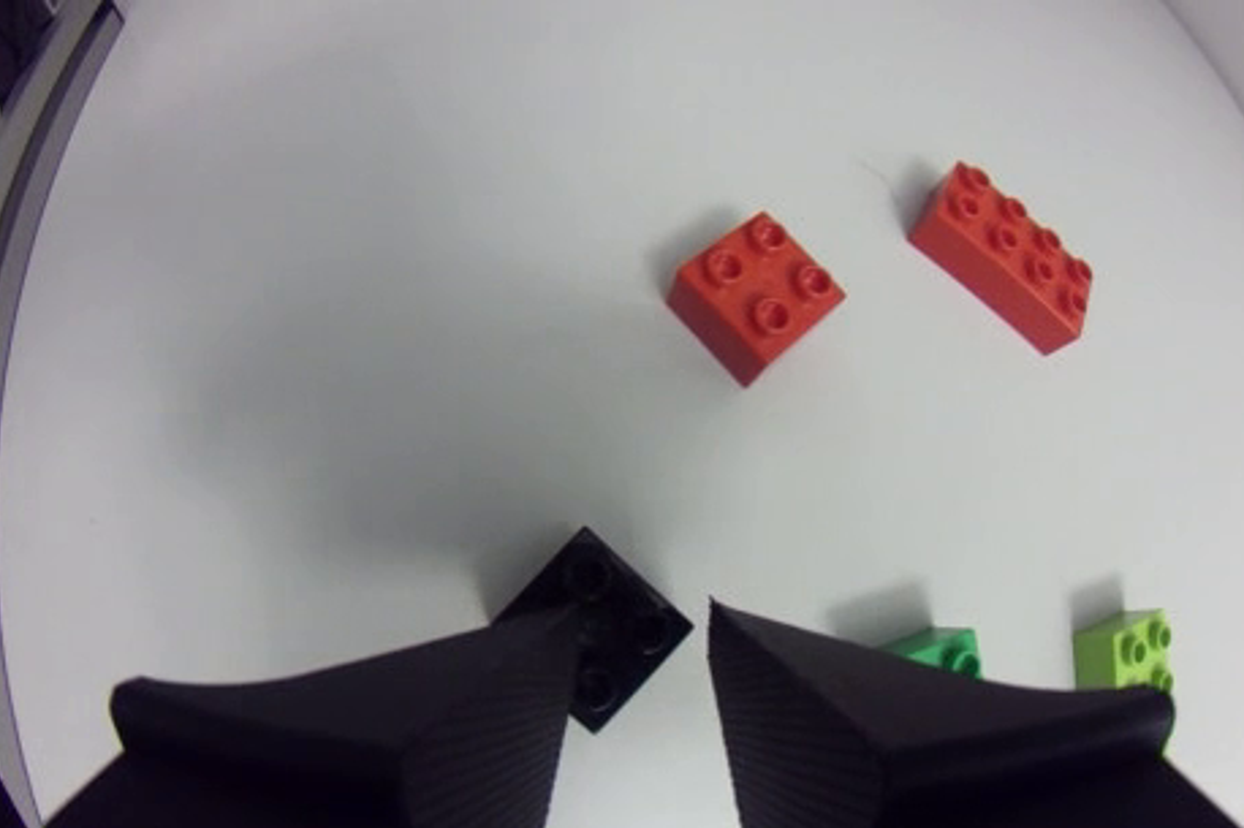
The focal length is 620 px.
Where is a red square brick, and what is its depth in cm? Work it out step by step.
Position in the image: (759, 294)
Edge pixels: (709, 246), (794, 341)
Size in pixels = sqrt((794 - 709)^2 + (341 - 246)^2) = 127 px
Physical size: about 3.0 cm
Distance = focal length * physical size / size in pixels = 620 * 3.0 / 127 = 14.6 cm
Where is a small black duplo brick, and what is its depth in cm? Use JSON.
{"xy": [601, 620], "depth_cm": 12.3}
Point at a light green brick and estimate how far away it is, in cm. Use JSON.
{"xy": [1125, 647], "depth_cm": 13.9}
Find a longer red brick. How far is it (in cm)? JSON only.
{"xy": [1003, 253], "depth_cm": 16.0}
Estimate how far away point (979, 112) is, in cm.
20.4
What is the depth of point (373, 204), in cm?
15.4
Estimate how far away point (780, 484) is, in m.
0.154
